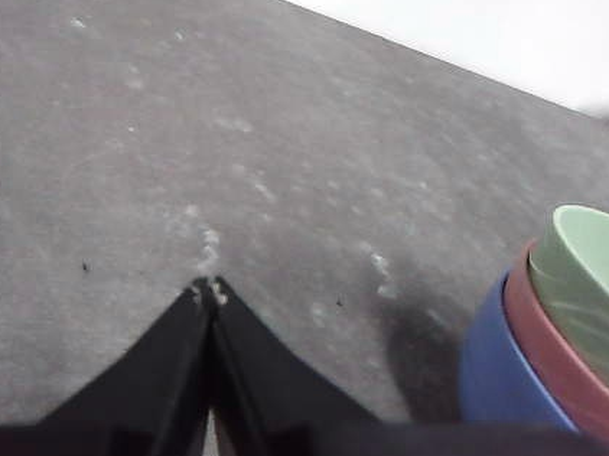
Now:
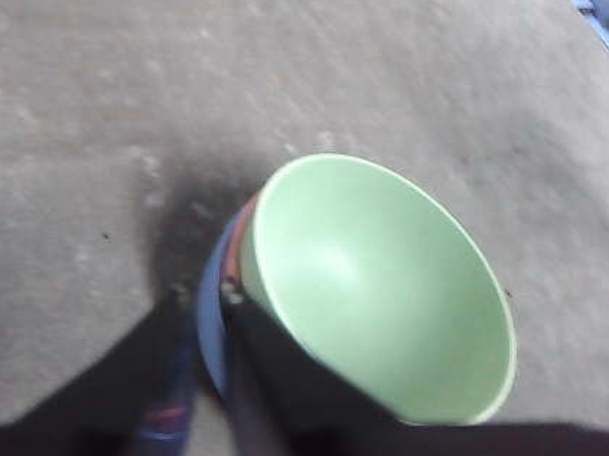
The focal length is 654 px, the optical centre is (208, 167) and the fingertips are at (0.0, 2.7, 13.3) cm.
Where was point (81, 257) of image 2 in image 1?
[316, 312]
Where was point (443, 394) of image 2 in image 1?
out of view
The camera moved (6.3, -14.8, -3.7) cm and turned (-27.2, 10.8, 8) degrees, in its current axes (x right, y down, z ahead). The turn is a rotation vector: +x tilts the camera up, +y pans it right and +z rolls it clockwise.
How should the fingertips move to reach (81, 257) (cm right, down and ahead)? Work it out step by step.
Same point in image 1: (316, 312)
Lens distortion: small
Without the rotation = (316, 312) rotated by (27.2, -10.8, -8) degrees = (187, -12)
Parallax in y = -12 - 257 = -269 px
Pixels from centre = -12 - 167 = -179 px
Depth = (focal length × move down - pixels from centre × move ahead) / parallax = (654 × (-14.8) - (-179) × (-3.7)) / (-269) = (-9679.2 - 662.3) / (-269) = -10341.5 / (-269) = 38.4 cm
Right of the camera = (x - centre x) × depth / focal length = (81 - 208) × 38.4 / 654 = -7.5 cm
Down from the camera = (y - centre y) × depth / focal length = (257 - 167) × 38.4 / 654 = 5.3 cm
Offset = (right, down, depth) - fingertips = (-7.5, 5.3, 38.4) - (0.0, 2.7, 13.3) = (-7.5, 2.6, 25.1) cm
Is that point where the fingertips would close? no
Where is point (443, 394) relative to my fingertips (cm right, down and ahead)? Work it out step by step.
Same point in image 1: out of view, so can't triangulate
Depth by eye ≈ 34.0 cm
Right of the camera = (x - centre x) × depth / focal length = (443 - 208) × 34.0 / 654 = 12.2 cm
Down from the camera = (y - centre y) × depth / focal length = (394 - 167) × 34.0 / 654 = 11.8 cm
Offset = (right, down, depth) - fingertips = (12.2, 11.8, 34.0) - (0.0, 2.7, 13.3) = (12.2, 9.1, 20.7) cm
Is that point where the fingertips would close? no
